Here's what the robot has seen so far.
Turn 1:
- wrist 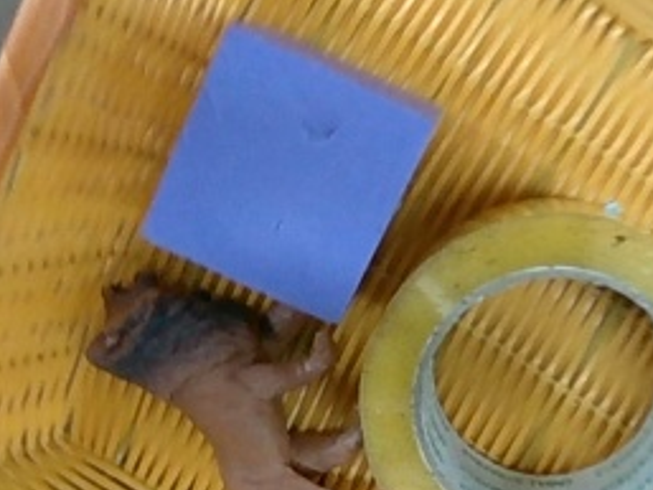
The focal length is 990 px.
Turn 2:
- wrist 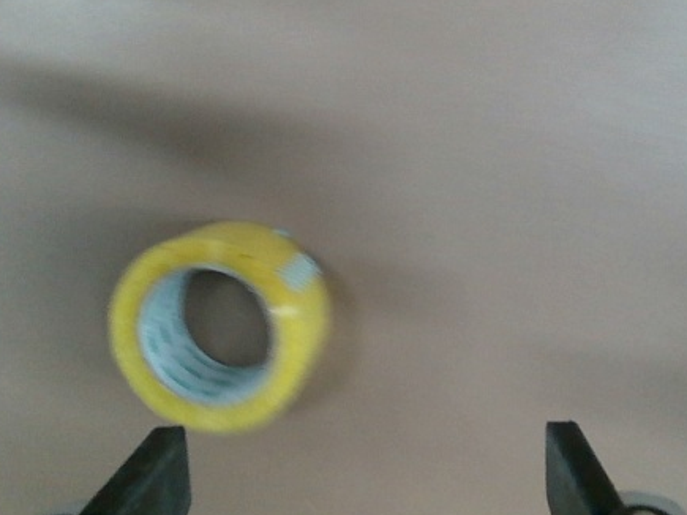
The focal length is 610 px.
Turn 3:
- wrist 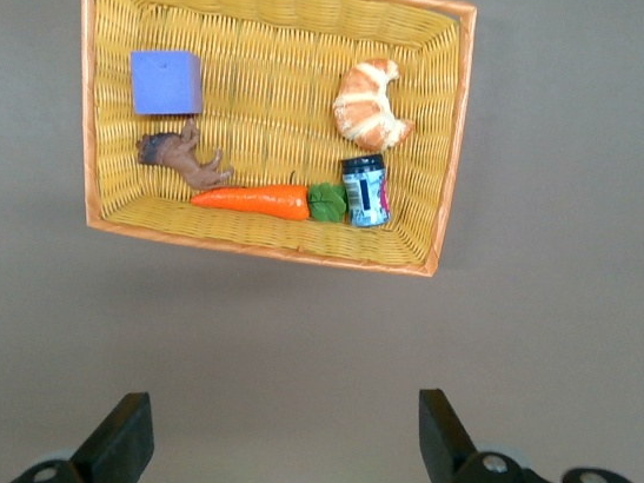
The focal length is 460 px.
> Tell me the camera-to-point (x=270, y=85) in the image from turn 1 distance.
About 25.6 cm
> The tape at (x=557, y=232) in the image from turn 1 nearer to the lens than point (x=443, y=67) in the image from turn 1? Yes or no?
Yes
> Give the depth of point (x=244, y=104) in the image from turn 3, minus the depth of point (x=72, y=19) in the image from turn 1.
25.9 cm
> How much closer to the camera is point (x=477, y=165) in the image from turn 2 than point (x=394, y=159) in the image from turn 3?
20.6 cm
